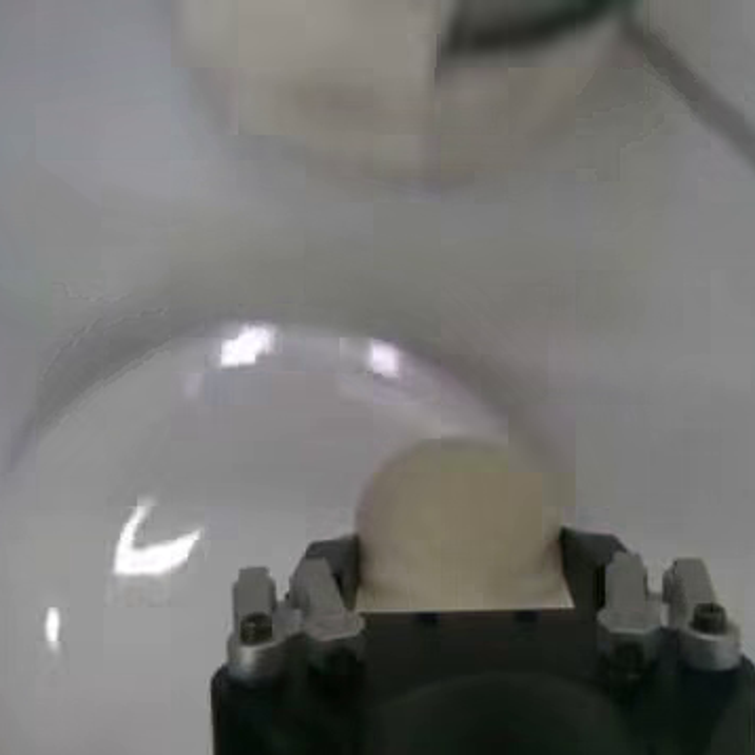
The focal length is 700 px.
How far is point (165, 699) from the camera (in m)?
0.377
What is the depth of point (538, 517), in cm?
23.3
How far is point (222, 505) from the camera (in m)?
0.388
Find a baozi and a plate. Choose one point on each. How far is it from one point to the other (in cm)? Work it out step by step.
Baozi: at (458, 521), depth ~ 22.8 cm
Plate: at (146, 570), depth ~ 38.0 cm
Offset in the image plane ~ 17.7 cm
Depth offset = 38.0 - 22.8 = 15.2 cm
Distance = sqrt(offset in the image plane**2 + depth offset**2) = sqrt(17.7**2 + 15.2**2) = 23.3 cm
